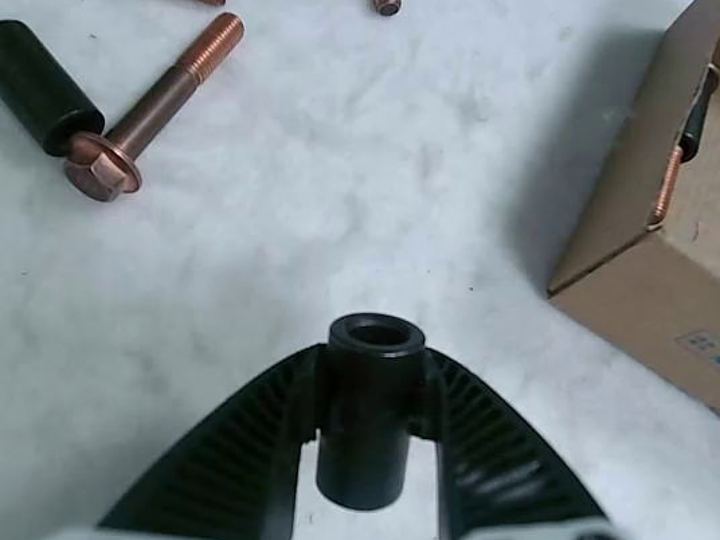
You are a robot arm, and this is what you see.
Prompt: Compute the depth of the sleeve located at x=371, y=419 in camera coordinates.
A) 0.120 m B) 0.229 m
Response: A

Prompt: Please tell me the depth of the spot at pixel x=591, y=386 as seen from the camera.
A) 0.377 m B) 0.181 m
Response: B

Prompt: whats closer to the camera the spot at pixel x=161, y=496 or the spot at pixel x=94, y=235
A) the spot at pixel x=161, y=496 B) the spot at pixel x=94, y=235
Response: A

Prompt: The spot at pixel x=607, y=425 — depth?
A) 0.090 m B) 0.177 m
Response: B

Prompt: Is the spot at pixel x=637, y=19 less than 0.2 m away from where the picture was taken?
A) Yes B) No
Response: B

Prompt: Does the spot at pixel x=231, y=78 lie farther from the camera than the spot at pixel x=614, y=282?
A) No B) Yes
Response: B

